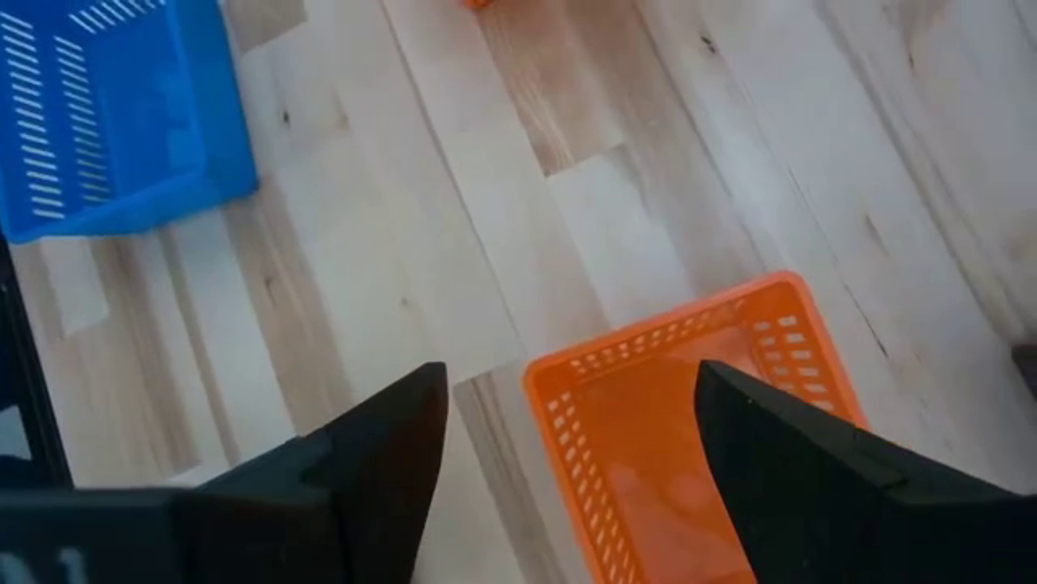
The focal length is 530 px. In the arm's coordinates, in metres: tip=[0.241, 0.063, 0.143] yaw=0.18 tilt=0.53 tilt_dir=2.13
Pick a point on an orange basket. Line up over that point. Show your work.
Orange basket: at (610, 388)
Where the gripper would land: (612, 375)
Error right in the picture ≈ -0.001 m
Error up in the picture ≈ -0.006 m
Picture right, in the arm's axes = (cos(yaw), sin(yaw)) = (cos(0.18), sin(0.18)) = (0.984, 0.179)
Picture up, in the arm's axes = (-sin(yaw), cos(yaw)) = (-0.179, 0.984)
Move = error right × picture right + error up × picture up = -0.001 × (0.984, 0.179) + (-0.006) × (-0.179, 0.984) = (0.000, -0.006) m
New position = tip + move = (0.241, 0.063) + (0.000, -0.006) = (0.241, 0.057) m
Distance to move = √(0.000² + (-0.006)²) = 0.006 m
Lined up before the move (within 0.02 m)? 0.006 < 0.02, so yes
